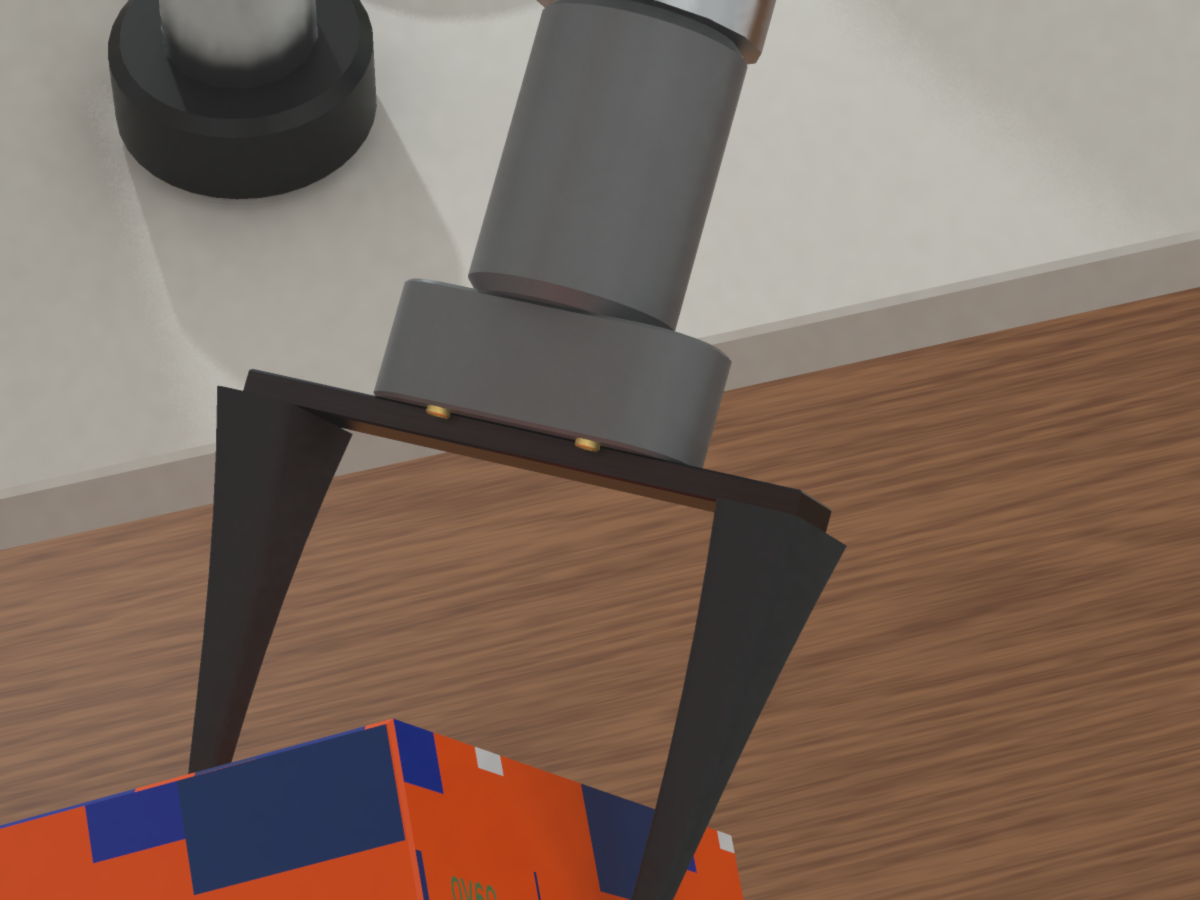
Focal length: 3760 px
**Question:** Tell me how far into the scene the spot at pixel (226, 89) sits, measured from the camera.
**Answer:** 115.6 centimetres

**Question:** The spot at pixel (515, 82): less than 200 centimetres from camera? Answer yes or no.
**Answer:** Yes

**Question:** What's the camera's distance to the spot at pixel (617, 825)?
**Answer:** 76.2 centimetres

**Question:** between the spot at pixel (213, 132) and the spot at pixel (360, 749) which is further from camera
**Answer:** The spot at pixel (213, 132)

**Question:** Quick one: depth of the spot at pixel (890, 3)?
**Answer:** 123.3 centimetres

**Question:** Does the gap between the lens and the spot at pixel (229, 148) exceed 200 centimetres? Answer yes or no.
**Answer:** No

